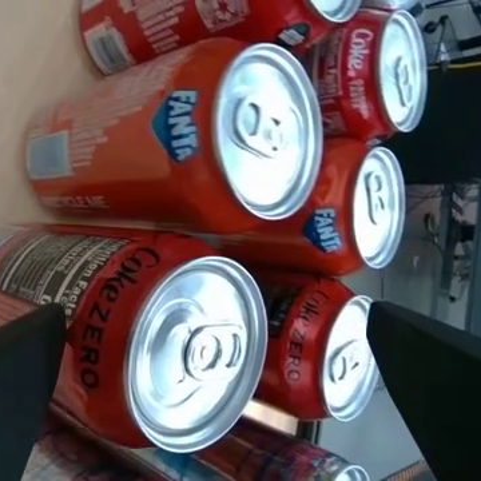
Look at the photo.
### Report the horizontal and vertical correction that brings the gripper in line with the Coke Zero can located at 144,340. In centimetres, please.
left: 1.9, down: 0.2

